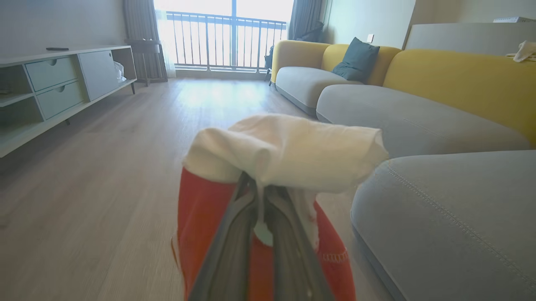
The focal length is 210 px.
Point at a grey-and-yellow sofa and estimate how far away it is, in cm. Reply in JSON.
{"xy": [402, 104], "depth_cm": 111.6}
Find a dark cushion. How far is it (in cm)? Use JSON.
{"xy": [356, 58], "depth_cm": 190.2}
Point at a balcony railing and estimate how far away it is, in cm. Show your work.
Position in the image: (221, 40)
Opposite edges: (223, 67), (227, 16)
Span in pixels = sqrt((227 - 223)^2 + (67 - 16)^2) = 51 px
Real span ≈ 77.3 cm
Depth = focal length * real span / span in pixels = 210 * 77.3 / 51 = 318.3 cm
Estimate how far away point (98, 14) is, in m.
2.028
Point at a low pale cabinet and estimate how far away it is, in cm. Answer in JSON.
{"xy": [54, 79], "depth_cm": 106.1}
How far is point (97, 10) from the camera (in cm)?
201.9
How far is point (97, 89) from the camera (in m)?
1.447
